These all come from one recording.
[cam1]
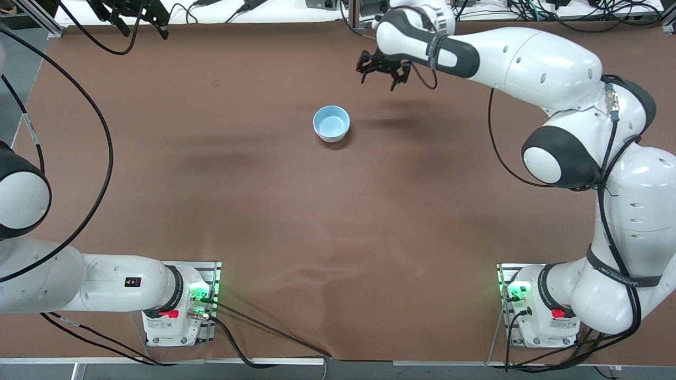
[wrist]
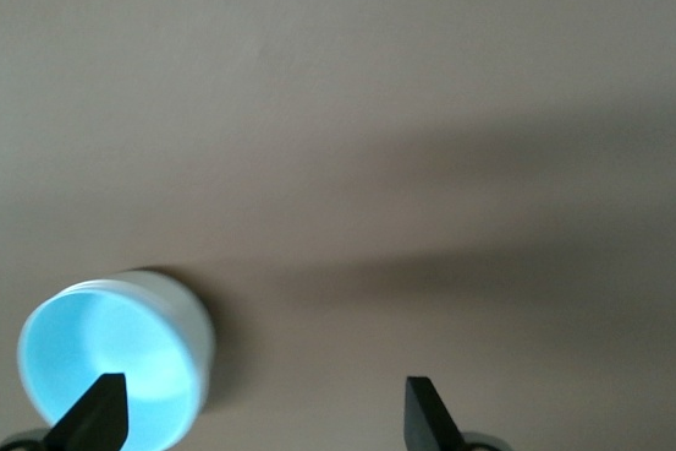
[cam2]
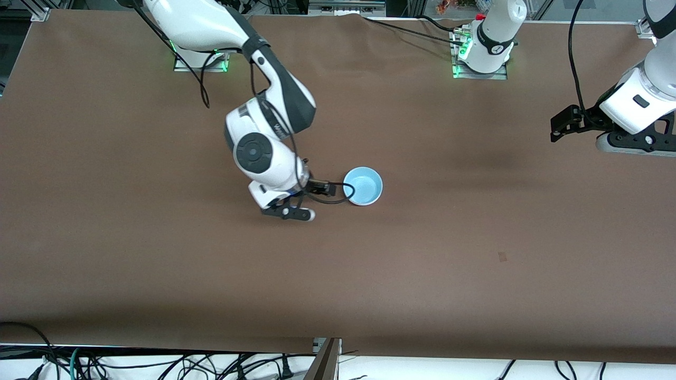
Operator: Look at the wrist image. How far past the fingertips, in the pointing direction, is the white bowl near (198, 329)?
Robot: About 0.143 metres along the axis.
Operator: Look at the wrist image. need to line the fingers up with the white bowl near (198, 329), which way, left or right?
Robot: Left, as far as I can tell.
